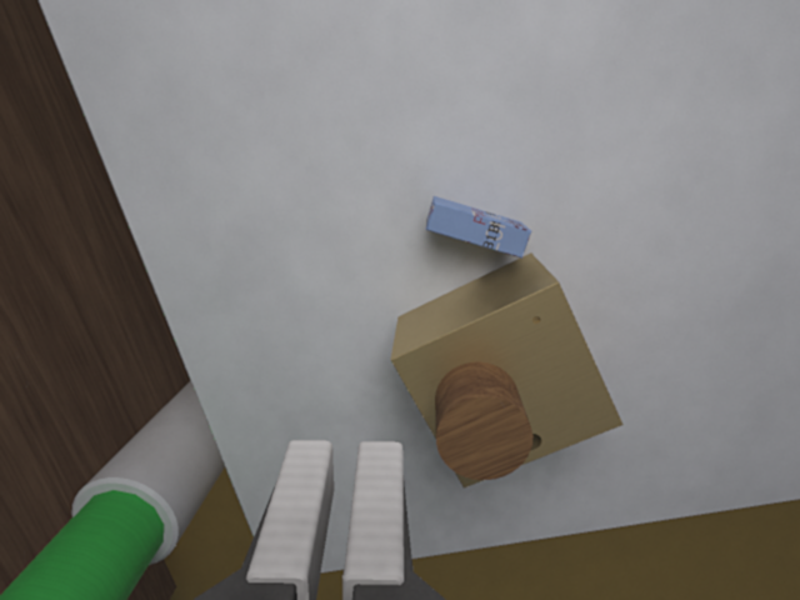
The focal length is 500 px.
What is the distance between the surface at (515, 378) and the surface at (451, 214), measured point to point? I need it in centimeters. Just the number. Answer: 10
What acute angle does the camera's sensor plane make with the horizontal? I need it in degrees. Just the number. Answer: 18
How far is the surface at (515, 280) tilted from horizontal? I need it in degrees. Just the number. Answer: 90
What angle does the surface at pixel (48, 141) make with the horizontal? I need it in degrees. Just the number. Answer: 90
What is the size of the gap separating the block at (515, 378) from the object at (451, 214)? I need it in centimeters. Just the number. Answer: 1
